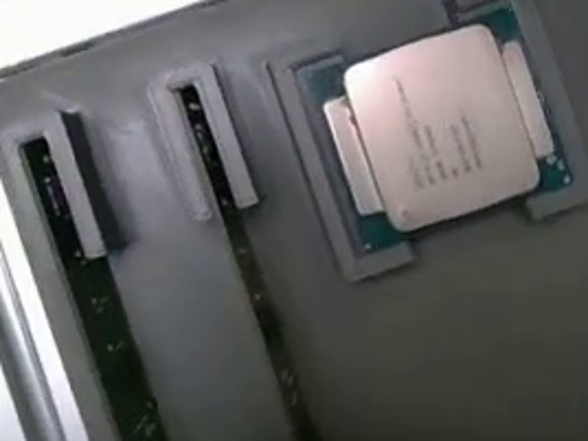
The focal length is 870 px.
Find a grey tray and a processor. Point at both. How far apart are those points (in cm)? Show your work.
Grey tray: pixel (516, 371), depth ≈ 21.6 cm
Processor: pixel (442, 134), depth ≈ 20.3 cm
Offset across the image ≈ 6.3 cm
Depth offset = 21.6 - 20.3 = 1.3 cm
Straight-line distance = sqrt(offset across the image^2 + depth offset^2) = sqrt(6.3^2 + 1.3^2) = 6.4 cm
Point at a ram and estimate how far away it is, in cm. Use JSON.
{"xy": [259, 308], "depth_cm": 21.6}
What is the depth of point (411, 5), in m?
0.218
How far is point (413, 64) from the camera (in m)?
0.203
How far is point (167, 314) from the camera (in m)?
0.218
